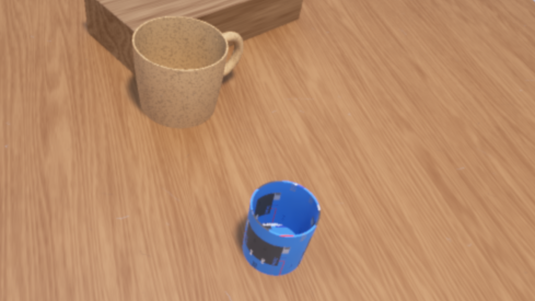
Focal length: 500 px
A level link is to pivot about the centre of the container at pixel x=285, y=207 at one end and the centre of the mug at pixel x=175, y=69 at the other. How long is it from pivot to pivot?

approximately 19.5 centimeters

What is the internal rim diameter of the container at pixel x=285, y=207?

approximately 5.1 centimeters

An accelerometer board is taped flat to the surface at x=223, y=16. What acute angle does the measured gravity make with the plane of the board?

approximately 0°

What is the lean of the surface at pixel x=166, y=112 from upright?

approximately 6°

